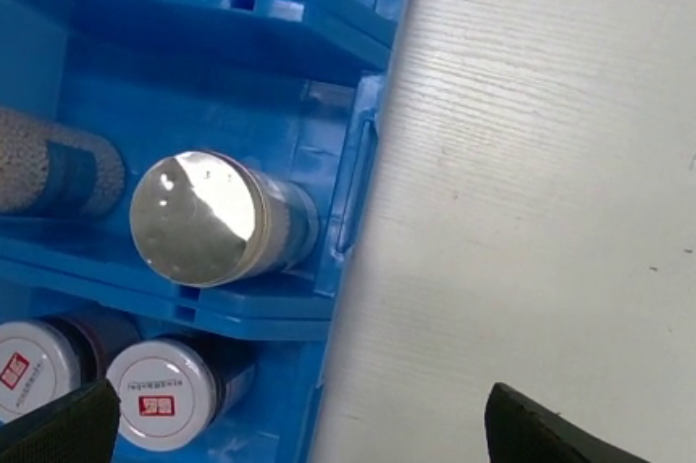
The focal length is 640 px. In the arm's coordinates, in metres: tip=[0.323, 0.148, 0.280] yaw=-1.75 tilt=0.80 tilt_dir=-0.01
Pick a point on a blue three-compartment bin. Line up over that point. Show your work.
Blue three-compartment bin: pixel (167, 41)
Where the gripper would land: (390, 307)
Offset right in the picture ≈ -0.134 m
Offset up in the picture ≈ 0.164 m
Picture right, in the arm's axes = (cos(yaw), sin(yaw)) = (cos(-1.75), sin(-1.75)) = (-0.178, -0.984)
Picture up, in the arm's axes = (-sin(yaw), cos(yaw)) = (0.984, -0.178)
Move = offset right · picture right + offset up · picture up = -0.134 · (-0.178, -0.984) + 0.164 · (0.984, -0.178) = (0.185, 0.103) m
New position = tip + move = (0.323, 0.148) + (0.185, 0.103) = (0.508, 0.251) m
Length of the move = √(0.185² + 0.103²) = 0.212 m
Lined up already (within 0.02 m)? 0.212 ≥ 0.02, so no
